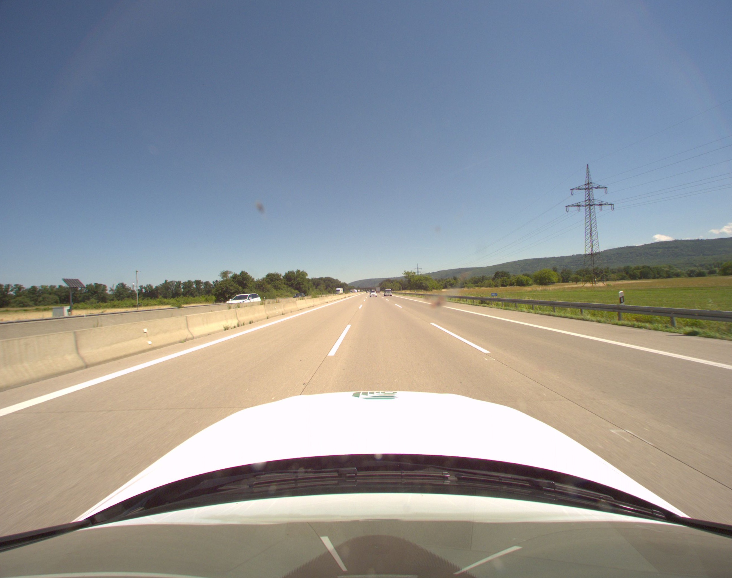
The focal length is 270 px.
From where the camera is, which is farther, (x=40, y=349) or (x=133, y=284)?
(x=133, y=284)

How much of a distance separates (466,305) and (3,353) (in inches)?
987

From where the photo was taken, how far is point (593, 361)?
217 inches

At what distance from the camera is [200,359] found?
6428 mm

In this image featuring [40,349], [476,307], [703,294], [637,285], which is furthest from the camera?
[637,285]

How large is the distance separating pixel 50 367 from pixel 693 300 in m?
45.9

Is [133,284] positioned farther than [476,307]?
Yes

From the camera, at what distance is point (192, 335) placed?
30.9 ft

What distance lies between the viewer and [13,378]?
15.4 feet

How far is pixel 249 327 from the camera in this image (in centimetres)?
1227

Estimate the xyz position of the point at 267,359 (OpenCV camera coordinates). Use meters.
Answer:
(-2.38, 1.63, 6.28)

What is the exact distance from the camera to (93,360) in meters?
6.07

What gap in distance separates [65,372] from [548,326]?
1391cm

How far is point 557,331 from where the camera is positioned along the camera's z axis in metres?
9.19

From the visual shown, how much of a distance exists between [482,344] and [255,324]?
10.7 m

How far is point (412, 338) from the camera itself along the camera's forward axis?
8629 mm

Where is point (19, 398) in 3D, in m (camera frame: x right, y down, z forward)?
(-5.35, 1.67, 4.18)

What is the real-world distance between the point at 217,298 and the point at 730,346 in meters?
77.7

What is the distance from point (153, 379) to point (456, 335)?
7754mm

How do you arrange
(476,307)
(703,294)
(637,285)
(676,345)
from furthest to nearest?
(637,285) → (703,294) → (476,307) → (676,345)

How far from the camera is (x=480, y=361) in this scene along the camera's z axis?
5.64 metres

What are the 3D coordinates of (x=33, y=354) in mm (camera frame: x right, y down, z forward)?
(-6312, 1233, 5126)

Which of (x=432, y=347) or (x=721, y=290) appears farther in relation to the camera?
(x=721, y=290)
